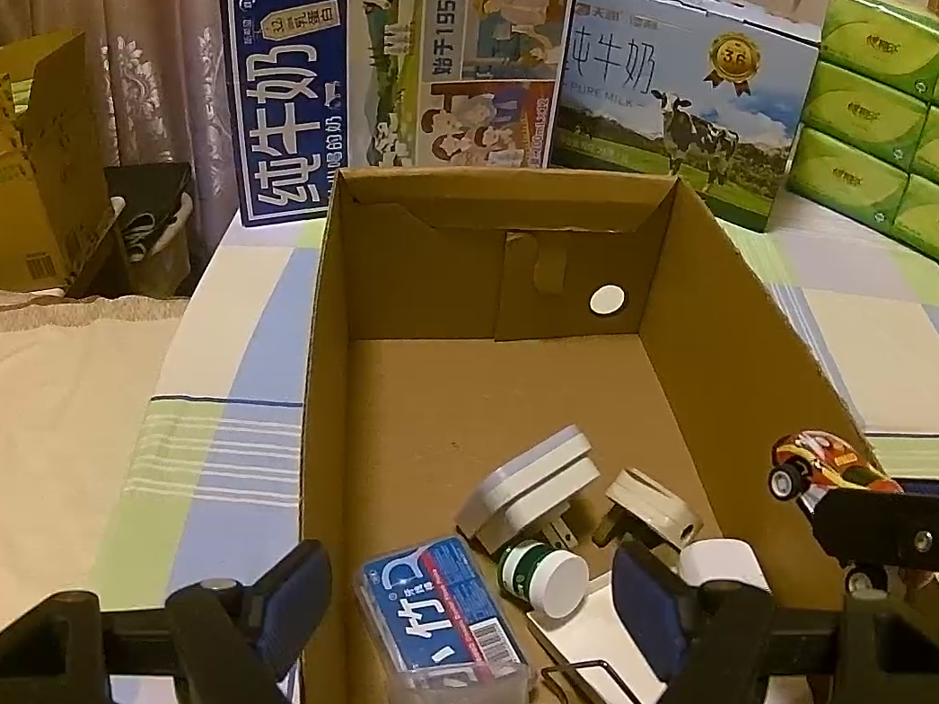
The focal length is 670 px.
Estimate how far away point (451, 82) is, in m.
0.502
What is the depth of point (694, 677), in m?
0.073
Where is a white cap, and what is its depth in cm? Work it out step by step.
Position in the image: (563, 576)
Opposite edges: (545, 612), (574, 554)
Span in pixels = √((574 - 545)² + (612 - 554)²) = 65 px
Real span ≈ 3.0 cm
Depth = focal length · real span / span in pixels = 670 · 3.0 / 65 = 30.9 cm
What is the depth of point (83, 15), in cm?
125.1
